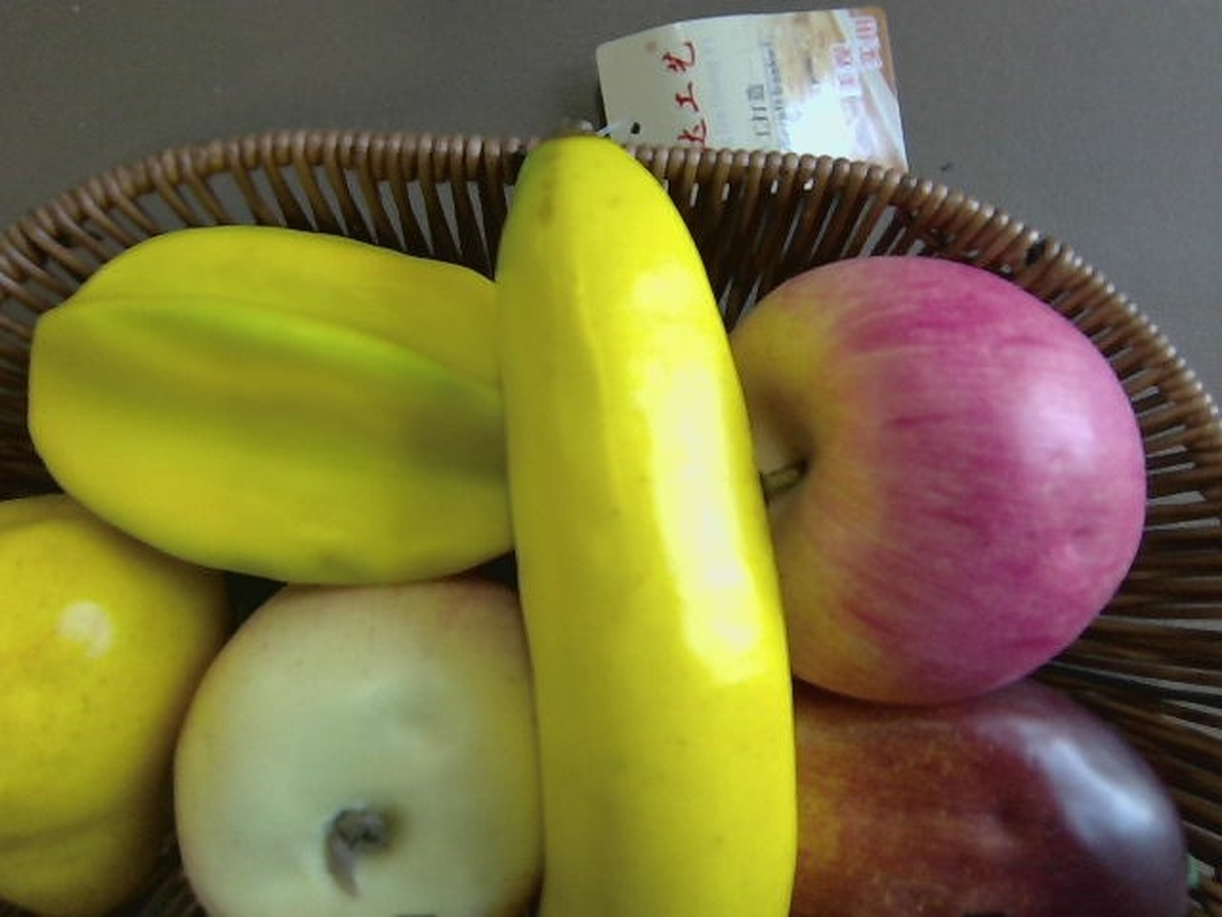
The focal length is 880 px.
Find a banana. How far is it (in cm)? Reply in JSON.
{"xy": [646, 574], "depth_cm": 12.2}
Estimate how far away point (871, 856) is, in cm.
16.4
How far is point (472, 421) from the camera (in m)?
0.15
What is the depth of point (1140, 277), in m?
0.22
